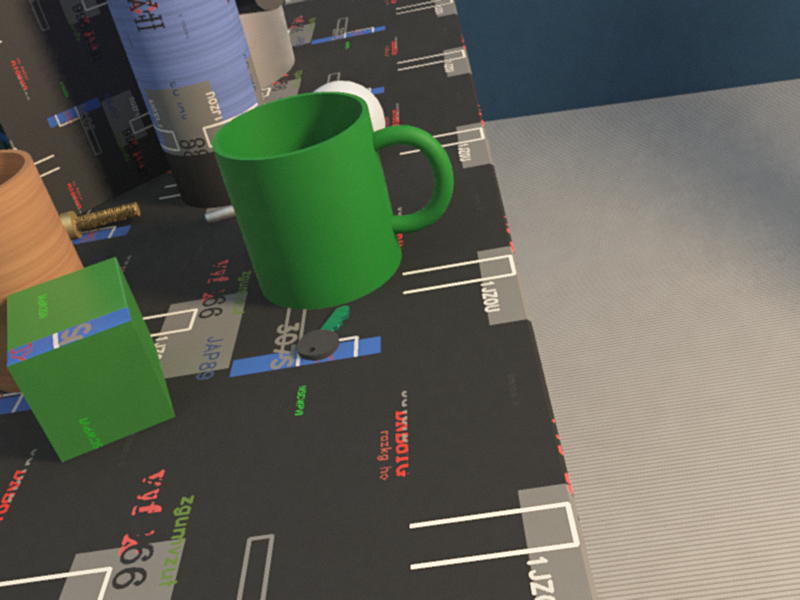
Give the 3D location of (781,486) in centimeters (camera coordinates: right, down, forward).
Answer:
(63.7, 31.1, 141.7)

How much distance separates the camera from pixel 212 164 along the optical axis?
0.56 metres

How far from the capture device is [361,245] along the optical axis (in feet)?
1.44

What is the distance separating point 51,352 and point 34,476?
64mm

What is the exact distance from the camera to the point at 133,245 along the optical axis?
55.5 cm

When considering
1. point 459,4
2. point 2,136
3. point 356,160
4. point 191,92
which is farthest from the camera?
point 459,4

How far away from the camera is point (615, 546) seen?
1383 millimetres

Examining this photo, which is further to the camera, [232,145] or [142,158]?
[142,158]

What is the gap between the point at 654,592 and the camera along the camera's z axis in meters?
1.30

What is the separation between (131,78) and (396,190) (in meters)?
0.22

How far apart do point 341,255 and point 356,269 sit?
1.3 cm

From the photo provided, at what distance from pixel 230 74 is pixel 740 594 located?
3.676ft

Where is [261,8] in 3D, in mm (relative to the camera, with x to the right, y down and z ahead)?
(-92, -195, 567)

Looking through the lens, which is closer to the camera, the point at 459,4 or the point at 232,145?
the point at 232,145

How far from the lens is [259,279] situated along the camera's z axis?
0.46 meters

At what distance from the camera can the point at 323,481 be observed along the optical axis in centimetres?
34.3

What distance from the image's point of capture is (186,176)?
0.57 meters
